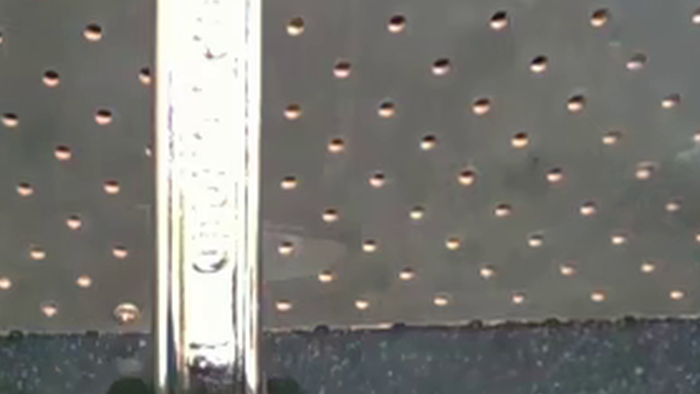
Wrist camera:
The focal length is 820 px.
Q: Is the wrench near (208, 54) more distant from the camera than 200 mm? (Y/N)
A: N
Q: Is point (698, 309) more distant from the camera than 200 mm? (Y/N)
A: Y
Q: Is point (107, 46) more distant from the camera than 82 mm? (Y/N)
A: Y
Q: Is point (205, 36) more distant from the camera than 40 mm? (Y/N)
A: Y
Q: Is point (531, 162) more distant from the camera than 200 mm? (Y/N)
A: Y
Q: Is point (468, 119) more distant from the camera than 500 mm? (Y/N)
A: N
